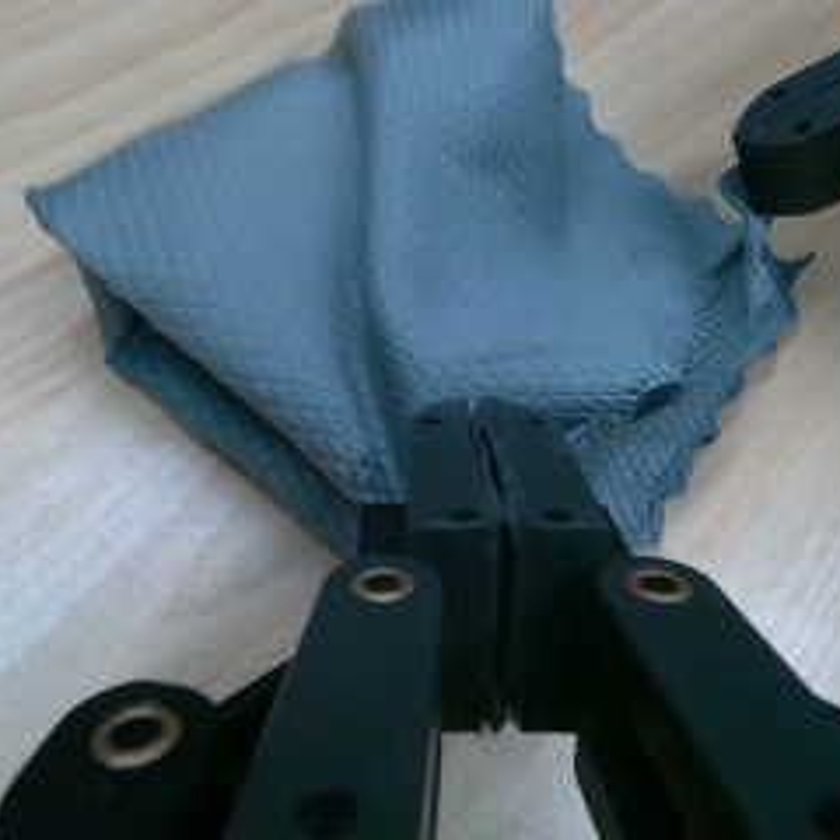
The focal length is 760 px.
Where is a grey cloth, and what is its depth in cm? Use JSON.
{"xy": [376, 246], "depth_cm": 11.4}
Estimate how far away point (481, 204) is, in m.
0.14
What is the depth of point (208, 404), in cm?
13.3
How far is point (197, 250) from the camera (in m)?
0.11
